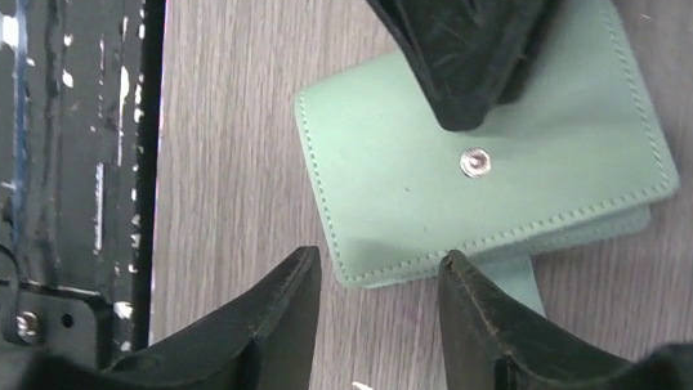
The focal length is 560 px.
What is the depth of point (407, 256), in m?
0.17
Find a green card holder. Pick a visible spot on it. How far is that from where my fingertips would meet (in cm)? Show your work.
Where the fingertips would meet: pixel (374, 262), depth ≈ 14.9 cm
Green card holder: pixel (519, 188), depth ≈ 16.3 cm
Forward = object depth - fingertip depth = 16.3 - 14.9 = 1.4 cm
Right of the fingertips ≈ 4.2 cm
Down from the fingertips ≈ -2.0 cm
Straight-line distance = √(forward² + right² + down²) = √(1.4² + 4.2² + (-2.0)²) = 4.9 cm
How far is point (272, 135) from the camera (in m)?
0.21
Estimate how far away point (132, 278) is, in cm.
23.7
